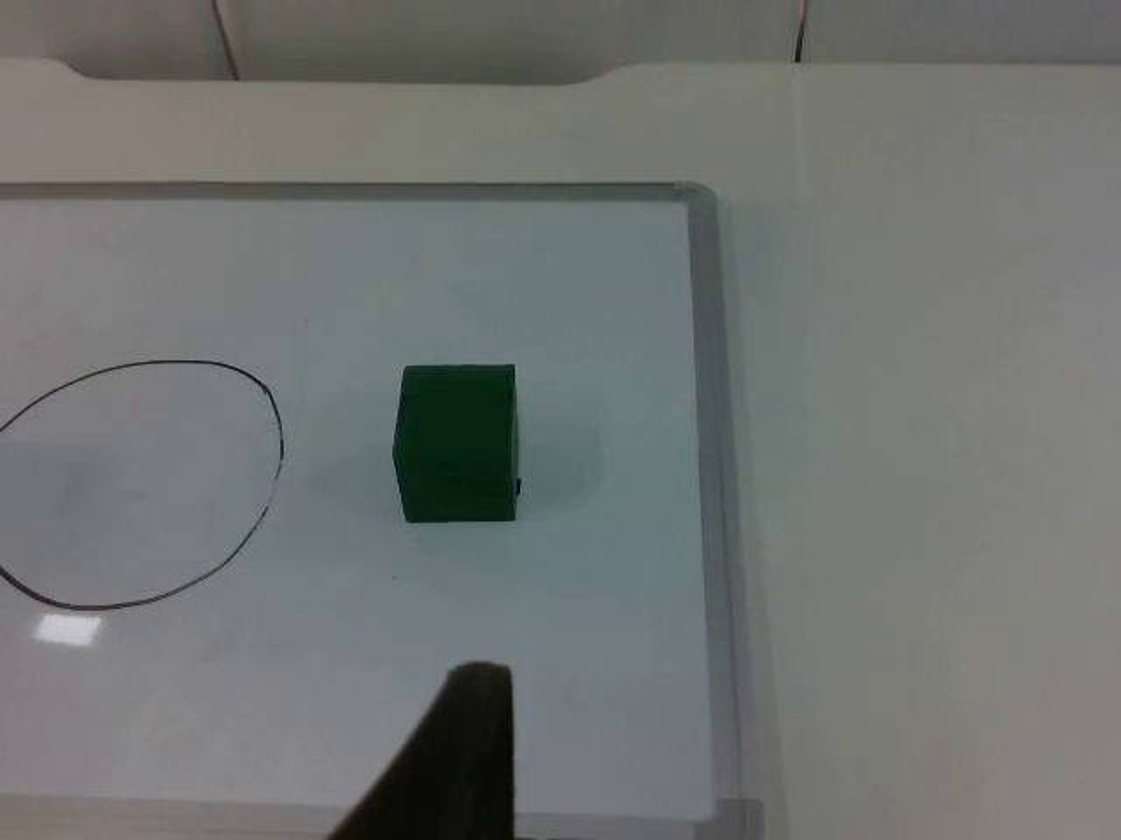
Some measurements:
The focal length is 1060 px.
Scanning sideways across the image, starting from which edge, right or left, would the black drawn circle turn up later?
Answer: right
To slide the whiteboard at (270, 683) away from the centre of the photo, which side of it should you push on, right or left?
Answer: right
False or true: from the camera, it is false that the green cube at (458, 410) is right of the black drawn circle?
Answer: false
